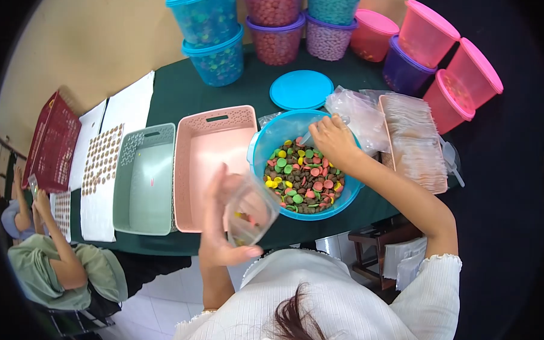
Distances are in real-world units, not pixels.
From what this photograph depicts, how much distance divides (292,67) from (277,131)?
0.42 meters

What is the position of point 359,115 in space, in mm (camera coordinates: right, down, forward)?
(242, -149, 454)

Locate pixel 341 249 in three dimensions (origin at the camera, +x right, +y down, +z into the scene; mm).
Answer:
(471, 554, 1124)

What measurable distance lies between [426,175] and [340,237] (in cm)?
90.3

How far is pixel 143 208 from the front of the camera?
18.14 inches

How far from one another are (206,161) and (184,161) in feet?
0.21

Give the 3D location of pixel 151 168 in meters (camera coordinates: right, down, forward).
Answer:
(-0.394, -0.001, 0.514)

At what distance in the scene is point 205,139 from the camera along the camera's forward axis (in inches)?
21.46

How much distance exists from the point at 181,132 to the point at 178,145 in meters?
0.05

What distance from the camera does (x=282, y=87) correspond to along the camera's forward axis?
547 millimetres

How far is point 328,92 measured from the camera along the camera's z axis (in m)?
0.51

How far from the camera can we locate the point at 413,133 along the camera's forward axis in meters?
0.38

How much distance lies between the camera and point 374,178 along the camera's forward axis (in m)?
0.25

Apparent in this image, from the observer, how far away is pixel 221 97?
615 millimetres

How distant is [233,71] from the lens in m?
0.56

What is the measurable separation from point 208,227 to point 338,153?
8.77 inches

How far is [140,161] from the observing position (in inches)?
20.53

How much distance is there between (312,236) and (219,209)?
32.2 centimetres
